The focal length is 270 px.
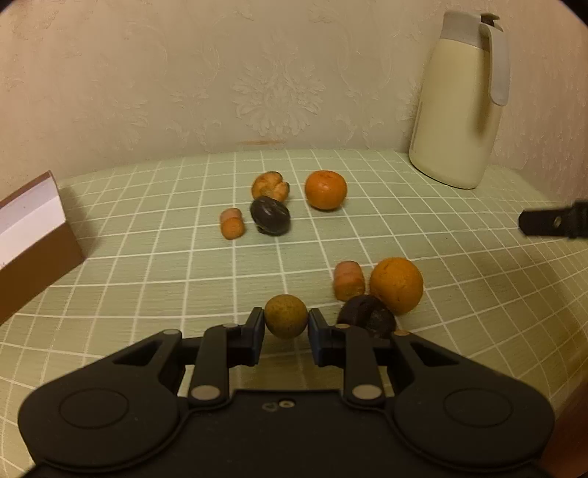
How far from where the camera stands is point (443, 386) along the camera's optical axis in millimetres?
57

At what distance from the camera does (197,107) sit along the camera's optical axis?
0.355 m

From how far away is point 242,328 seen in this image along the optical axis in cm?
11.0

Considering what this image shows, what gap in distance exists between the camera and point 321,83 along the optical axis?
36.0 centimetres

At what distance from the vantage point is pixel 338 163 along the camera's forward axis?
0.372 meters

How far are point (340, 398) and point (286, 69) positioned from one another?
41.2 cm

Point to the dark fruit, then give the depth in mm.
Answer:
(368, 317), 160 mm

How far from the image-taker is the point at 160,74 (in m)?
0.307

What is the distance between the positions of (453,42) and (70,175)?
644mm

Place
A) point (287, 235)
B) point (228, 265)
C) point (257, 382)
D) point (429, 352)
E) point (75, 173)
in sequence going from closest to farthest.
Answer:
point (429, 352) < point (257, 382) < point (228, 265) < point (287, 235) < point (75, 173)

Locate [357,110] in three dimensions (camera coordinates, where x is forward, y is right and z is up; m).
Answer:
(0.396, 0.113, 0.230)

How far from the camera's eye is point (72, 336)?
0.506 ft

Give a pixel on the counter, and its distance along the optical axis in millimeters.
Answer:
(147, 265), 216 millimeters

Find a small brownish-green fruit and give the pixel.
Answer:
(286,316)

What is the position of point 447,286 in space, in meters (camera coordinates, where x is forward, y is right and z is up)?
(0.211, 0.140, -0.031)

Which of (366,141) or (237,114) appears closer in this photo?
(237,114)

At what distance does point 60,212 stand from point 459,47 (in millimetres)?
518

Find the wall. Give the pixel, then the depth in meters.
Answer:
(276, 81), 0.349 meters

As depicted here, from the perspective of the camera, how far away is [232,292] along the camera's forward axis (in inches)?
7.89

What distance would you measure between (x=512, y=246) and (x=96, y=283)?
452mm

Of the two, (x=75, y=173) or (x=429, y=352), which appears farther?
(x=75, y=173)

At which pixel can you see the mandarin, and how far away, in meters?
[325, 189], 0.262 meters
